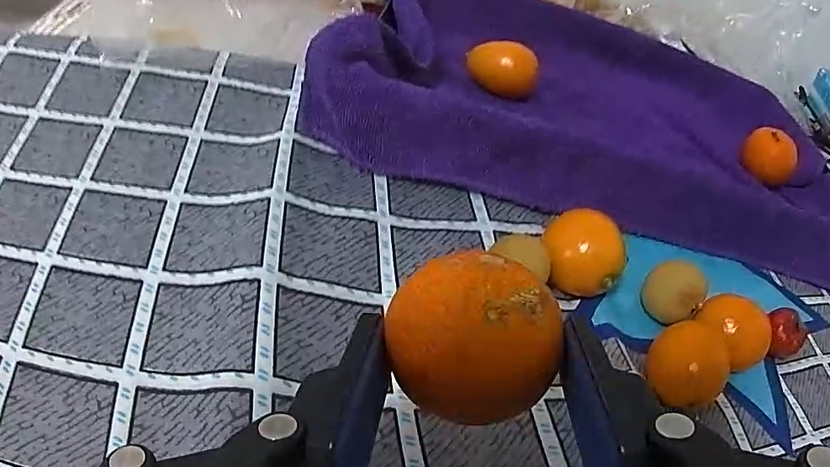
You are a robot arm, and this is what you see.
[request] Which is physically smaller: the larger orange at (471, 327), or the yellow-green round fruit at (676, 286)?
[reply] the yellow-green round fruit
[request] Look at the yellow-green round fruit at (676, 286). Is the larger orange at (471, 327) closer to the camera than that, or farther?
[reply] closer
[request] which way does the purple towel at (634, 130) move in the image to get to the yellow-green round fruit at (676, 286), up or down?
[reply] down
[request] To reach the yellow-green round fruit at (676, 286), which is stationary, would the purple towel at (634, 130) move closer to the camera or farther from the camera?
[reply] closer
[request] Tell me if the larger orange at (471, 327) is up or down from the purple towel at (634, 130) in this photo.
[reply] down
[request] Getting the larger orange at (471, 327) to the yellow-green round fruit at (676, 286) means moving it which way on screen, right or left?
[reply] right
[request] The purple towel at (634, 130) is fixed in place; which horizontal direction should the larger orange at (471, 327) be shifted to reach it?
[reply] right
